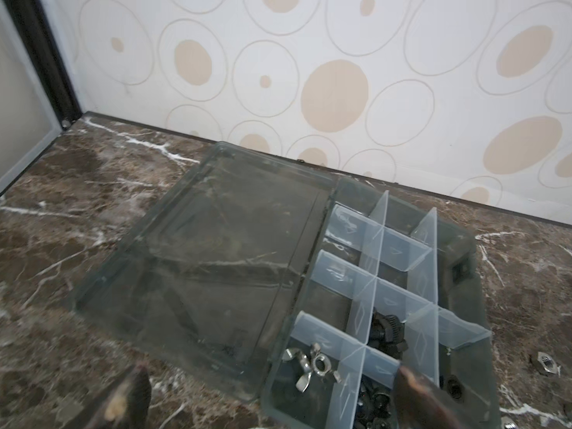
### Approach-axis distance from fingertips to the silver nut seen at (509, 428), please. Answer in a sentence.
Only counting the approach direction, the silver nut seen at (509, 428) is forward of the fingertip plane by 8.7 cm.

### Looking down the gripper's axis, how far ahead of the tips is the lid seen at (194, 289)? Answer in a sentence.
Along the gripper's pointing direction, the lid seen at (194, 289) lies ahead of the fingertips by 16.9 cm.

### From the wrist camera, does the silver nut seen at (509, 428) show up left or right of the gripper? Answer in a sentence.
For alignment with the silver nut seen at (509, 428), the direction of travel is right.

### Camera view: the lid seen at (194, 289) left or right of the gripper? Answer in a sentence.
To reach the lid seen at (194, 289), the hand has to go left.

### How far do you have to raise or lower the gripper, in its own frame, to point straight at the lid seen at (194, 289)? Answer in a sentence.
For the arm to point straight at the lid seen at (194, 289), its up/down shift in gripper coordinates is 9.8 cm down.

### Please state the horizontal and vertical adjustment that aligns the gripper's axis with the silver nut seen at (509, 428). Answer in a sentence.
To line the gripper up with the silver nut seen at (509, 428) in its own frame, it should move 24.1 cm to the right and 19.7 cm down.

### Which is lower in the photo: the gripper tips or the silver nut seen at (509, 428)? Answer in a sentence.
In the photo, the silver nut seen at (509, 428) appears lower than the gripper tips.

